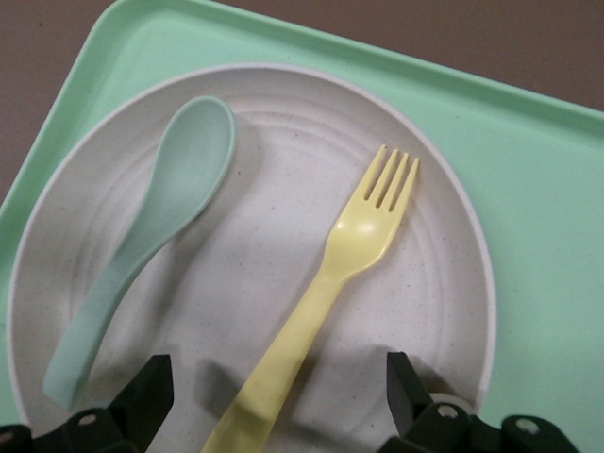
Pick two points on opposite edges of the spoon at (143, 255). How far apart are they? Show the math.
Actual size: about 14.2 cm
Endpoints: (66, 409), (221, 100)
Size in pixels = sqrt((221 - 66)^2 + (409 - 100)^2) = 346 px
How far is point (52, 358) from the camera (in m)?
0.14
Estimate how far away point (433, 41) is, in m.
0.18
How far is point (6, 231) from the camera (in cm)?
18.4
